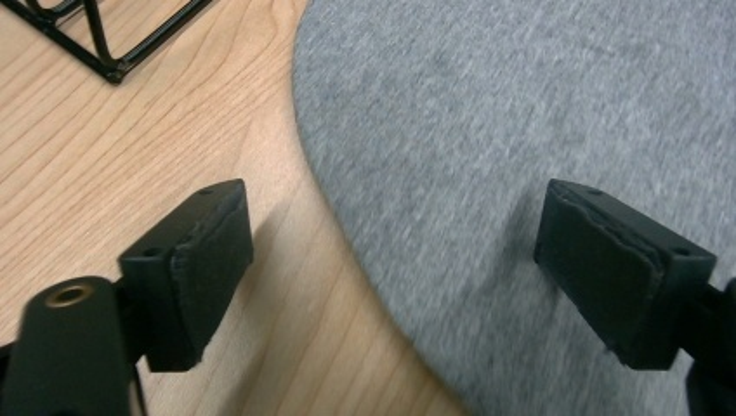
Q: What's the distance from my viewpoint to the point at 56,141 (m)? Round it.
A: ~0.11m.
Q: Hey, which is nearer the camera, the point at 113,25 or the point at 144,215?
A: The point at 144,215.
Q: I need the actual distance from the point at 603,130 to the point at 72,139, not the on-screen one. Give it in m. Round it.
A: ~0.15m.
